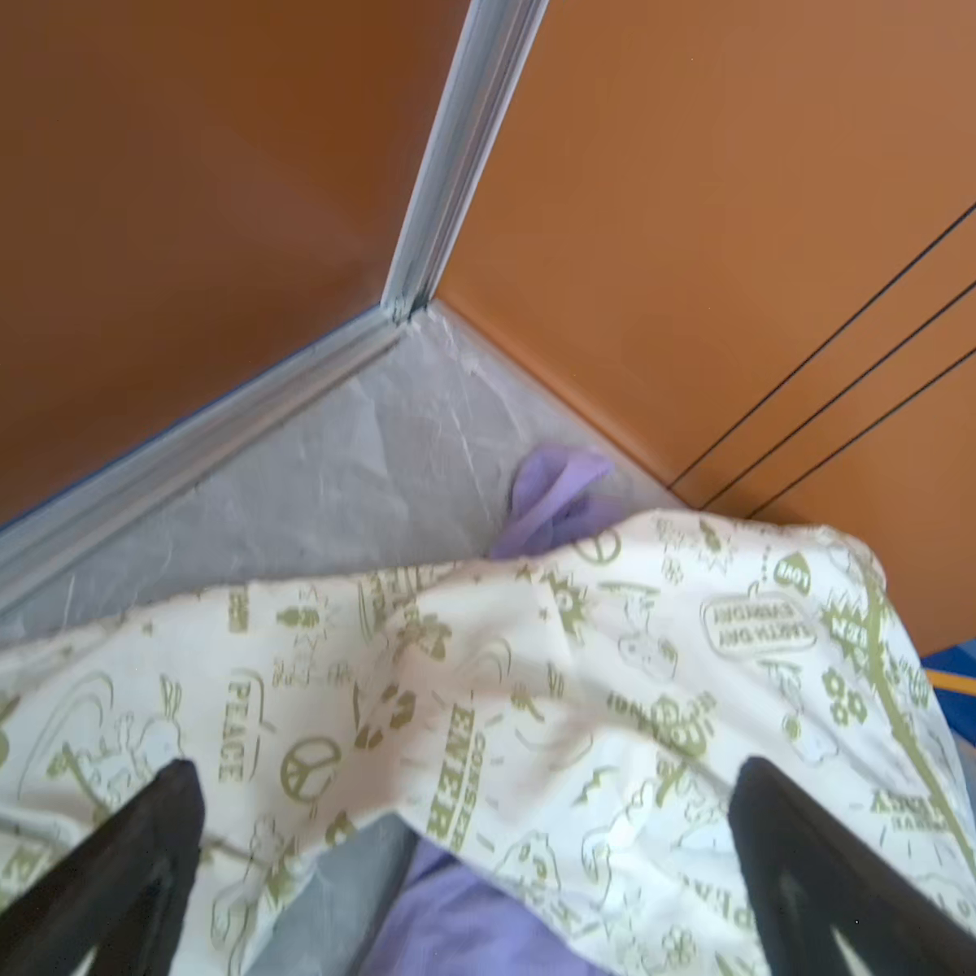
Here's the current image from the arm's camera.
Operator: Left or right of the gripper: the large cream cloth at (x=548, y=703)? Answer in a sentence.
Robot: Horizontally, the large cream cloth at (x=548, y=703) is offset from the gripper to the right.
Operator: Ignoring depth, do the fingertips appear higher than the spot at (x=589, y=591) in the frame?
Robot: No.
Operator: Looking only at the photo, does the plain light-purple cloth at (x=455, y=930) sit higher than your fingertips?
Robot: No.
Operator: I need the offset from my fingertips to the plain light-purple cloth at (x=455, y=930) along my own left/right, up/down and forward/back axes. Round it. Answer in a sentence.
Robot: Using the gripper's own axes, the move from the fingertips to the plain light-purple cloth at (x=455, y=930) is 0 inches left, 8 inches down and 3 inches forward.
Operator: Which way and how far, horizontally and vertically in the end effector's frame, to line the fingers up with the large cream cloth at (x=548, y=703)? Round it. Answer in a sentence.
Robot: The sideways and vertical offset from the gripper's axis to the large cream cloth at (x=548, y=703) is 1 inch right and 4 inches down.
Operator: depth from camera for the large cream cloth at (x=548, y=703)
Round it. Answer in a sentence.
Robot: The large cream cloth at (x=548, y=703) sits 10 inches from the camera.
